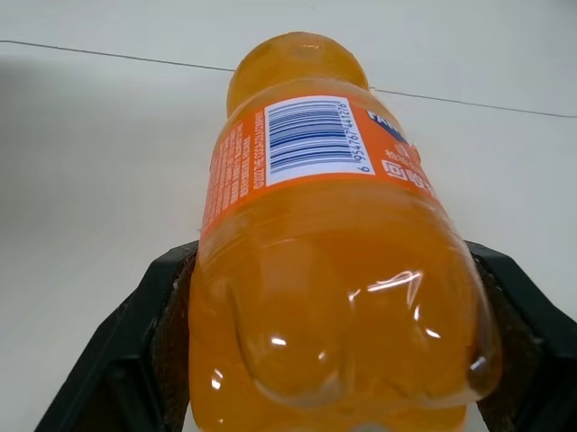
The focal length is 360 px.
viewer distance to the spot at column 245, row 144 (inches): 3.2
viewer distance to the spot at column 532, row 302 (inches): 2.6
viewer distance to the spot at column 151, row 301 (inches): 2.7
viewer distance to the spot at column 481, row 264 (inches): 3.0
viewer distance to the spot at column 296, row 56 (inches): 4.5
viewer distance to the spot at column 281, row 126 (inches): 3.1
